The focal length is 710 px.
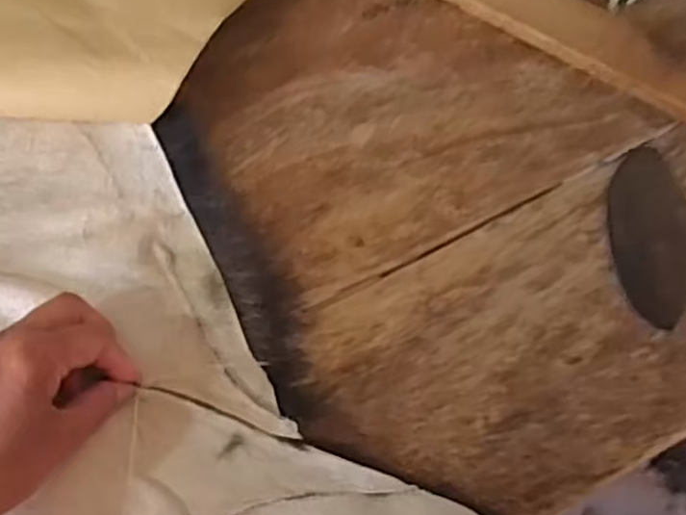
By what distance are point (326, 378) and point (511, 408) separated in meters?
0.10

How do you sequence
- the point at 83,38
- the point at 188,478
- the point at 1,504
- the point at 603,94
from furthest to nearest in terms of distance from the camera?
the point at 603,94 > the point at 83,38 > the point at 188,478 > the point at 1,504

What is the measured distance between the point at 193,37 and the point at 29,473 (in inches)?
10.13

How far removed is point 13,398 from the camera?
0.30 m

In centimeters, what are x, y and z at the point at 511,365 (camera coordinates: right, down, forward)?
(9.0, 6.0, 41.7)

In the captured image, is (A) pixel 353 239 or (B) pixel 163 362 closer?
(B) pixel 163 362

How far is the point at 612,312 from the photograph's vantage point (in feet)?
1.43

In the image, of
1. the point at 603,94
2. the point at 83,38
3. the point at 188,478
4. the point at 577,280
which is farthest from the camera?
the point at 603,94

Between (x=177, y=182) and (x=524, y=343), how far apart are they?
21.9cm

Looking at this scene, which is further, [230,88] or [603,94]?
[603,94]

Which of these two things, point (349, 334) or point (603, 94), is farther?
point (603, 94)

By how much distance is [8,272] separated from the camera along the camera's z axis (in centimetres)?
37.6

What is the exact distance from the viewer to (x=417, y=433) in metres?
0.39

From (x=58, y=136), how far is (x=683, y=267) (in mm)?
377

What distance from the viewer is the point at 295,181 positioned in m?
0.44

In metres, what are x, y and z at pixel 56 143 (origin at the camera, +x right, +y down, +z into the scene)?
(-0.176, -0.070, 0.411)

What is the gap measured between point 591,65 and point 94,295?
1.149 feet

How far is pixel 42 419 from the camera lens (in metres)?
0.31

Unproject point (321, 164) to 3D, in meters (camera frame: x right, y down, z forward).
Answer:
(-0.015, -0.058, 0.446)

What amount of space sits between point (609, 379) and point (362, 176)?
17.8 centimetres

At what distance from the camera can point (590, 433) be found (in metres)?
0.40

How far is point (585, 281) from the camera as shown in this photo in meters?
0.44

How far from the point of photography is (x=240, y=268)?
39.7 centimetres
